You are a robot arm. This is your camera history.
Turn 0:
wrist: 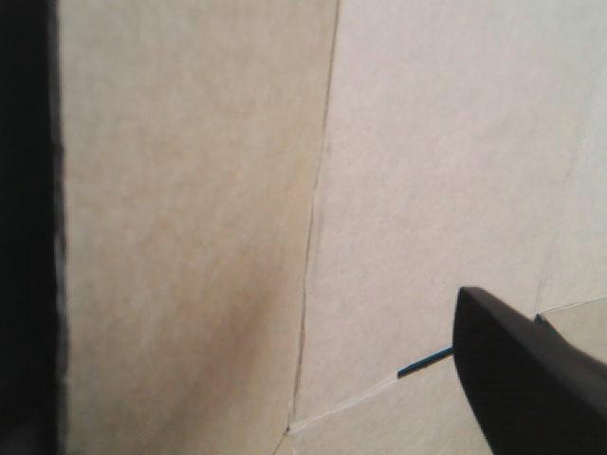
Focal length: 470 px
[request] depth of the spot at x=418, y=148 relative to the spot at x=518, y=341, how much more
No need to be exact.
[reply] ~4in.
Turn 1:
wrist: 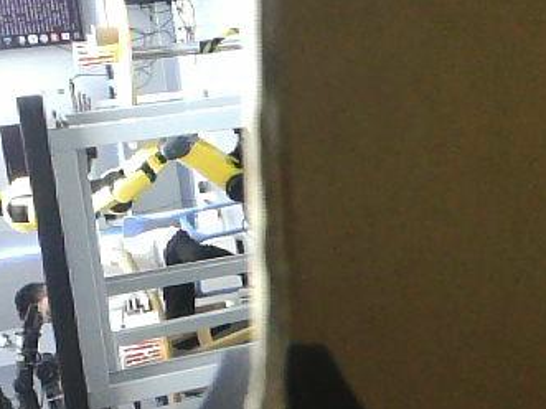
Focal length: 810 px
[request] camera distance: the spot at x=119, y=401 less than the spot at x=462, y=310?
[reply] Nope.
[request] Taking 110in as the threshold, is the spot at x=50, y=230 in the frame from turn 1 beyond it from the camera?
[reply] Nope.
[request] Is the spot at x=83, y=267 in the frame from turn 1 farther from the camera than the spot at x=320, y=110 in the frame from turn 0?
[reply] Yep.
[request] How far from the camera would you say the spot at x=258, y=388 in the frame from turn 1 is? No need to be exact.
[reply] ~4in.
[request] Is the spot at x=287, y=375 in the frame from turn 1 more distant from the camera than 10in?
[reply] Nope.
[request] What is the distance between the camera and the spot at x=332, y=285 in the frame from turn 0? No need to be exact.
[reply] ~7in.
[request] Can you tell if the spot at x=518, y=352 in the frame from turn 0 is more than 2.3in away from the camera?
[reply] Yep.
